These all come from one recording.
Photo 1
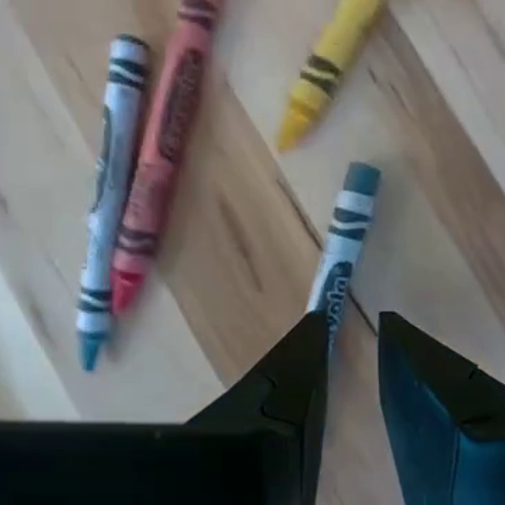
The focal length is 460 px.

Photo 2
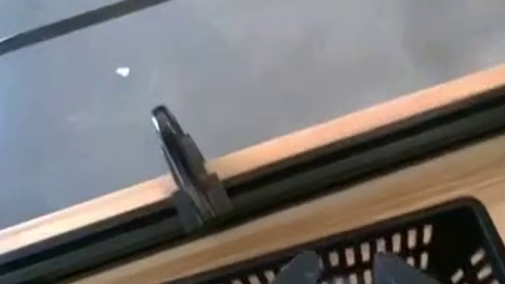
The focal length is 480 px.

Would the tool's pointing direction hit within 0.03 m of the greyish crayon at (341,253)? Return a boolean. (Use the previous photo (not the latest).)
True
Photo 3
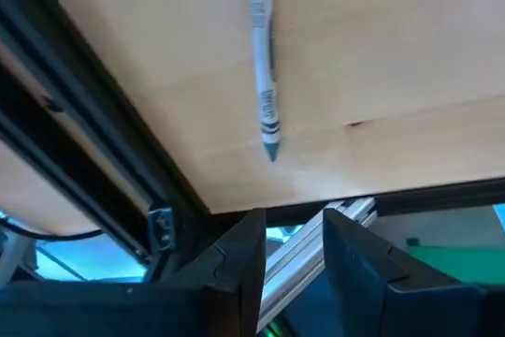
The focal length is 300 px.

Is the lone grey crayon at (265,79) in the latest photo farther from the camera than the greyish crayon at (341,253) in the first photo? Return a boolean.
True
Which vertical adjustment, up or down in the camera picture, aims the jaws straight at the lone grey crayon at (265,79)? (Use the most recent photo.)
Up.
